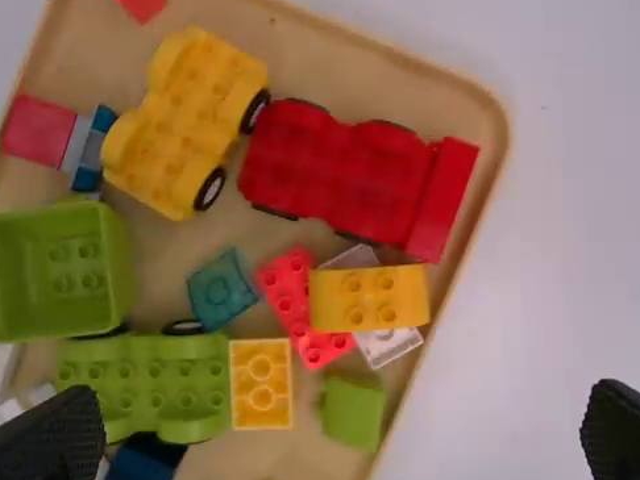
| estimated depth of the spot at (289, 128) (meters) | 0.267 |
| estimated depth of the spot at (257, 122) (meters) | 0.278 |
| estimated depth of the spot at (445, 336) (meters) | 0.294 |
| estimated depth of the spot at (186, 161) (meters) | 0.270 |
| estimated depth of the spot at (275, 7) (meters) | 0.285 |
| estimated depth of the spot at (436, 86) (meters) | 0.283 |
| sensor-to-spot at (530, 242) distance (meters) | 0.289 |
